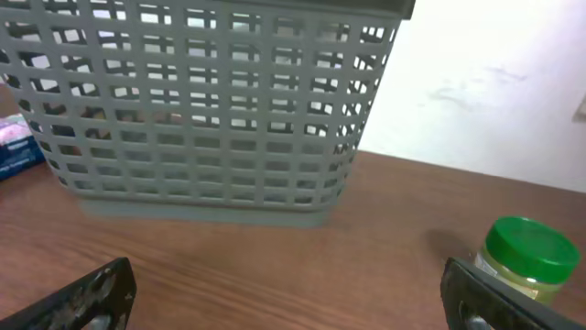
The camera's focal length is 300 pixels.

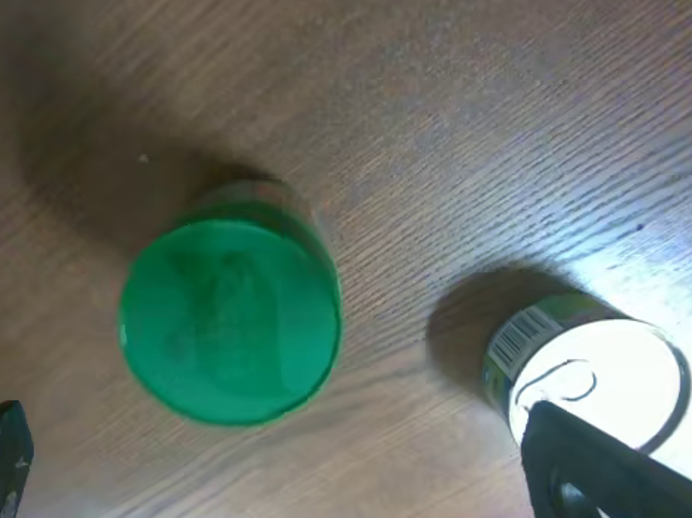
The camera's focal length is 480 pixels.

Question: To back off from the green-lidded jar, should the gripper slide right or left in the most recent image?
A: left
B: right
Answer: B

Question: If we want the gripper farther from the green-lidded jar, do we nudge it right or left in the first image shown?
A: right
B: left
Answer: B

